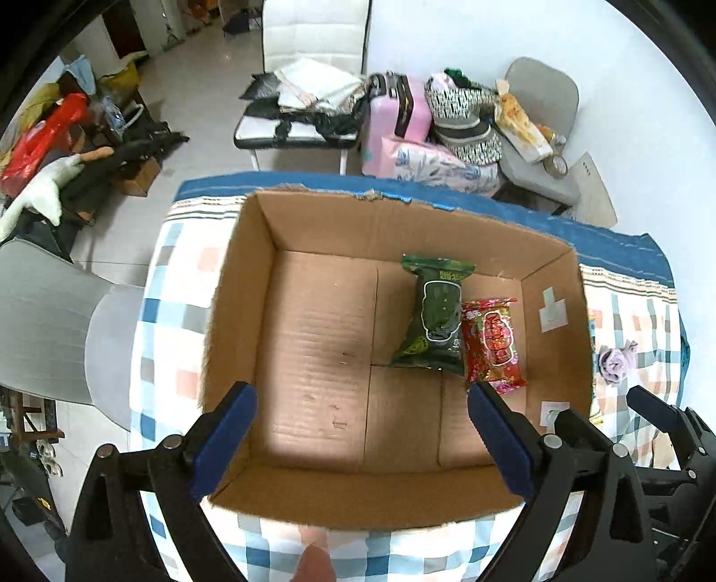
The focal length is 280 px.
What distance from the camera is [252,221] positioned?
8.41 inches

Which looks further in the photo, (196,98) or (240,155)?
(196,98)

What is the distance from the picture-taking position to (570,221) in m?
0.375

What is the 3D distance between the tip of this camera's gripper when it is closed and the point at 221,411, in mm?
68

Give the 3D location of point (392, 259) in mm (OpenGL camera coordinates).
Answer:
(35, 49, -301)

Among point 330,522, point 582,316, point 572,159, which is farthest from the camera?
point 572,159

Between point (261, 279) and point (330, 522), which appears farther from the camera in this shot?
point (261, 279)

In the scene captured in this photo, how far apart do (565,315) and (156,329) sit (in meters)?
0.460

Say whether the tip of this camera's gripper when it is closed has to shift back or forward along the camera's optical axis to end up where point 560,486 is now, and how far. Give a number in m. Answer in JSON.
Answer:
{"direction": "back", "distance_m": 0.085}

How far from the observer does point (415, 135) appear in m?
0.837

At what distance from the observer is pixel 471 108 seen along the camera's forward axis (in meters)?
0.678

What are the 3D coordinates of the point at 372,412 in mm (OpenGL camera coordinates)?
(11, -108, -262)

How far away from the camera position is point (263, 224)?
239mm

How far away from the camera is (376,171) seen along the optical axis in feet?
3.143

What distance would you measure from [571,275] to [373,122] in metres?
0.841

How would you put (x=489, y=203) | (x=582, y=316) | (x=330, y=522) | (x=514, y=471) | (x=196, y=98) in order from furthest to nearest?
(x=196, y=98) → (x=489, y=203) → (x=582, y=316) → (x=330, y=522) → (x=514, y=471)

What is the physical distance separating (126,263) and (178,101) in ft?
4.683

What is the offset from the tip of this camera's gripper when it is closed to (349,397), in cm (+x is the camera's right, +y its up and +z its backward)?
(-1.1, -5.8, -13.3)

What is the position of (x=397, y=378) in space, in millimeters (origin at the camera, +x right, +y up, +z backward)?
(38, -76, -274)

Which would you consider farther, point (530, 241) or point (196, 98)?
point (196, 98)

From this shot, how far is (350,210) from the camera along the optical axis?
0.222 meters

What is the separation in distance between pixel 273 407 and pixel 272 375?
0.033 metres

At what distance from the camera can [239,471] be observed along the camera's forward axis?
19.5cm

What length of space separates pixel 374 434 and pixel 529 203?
108.8 cm

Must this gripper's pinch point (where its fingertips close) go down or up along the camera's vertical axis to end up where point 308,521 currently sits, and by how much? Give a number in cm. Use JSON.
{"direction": "down", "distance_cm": 11.1}

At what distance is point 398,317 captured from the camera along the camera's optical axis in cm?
29.1

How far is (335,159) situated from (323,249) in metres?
1.081
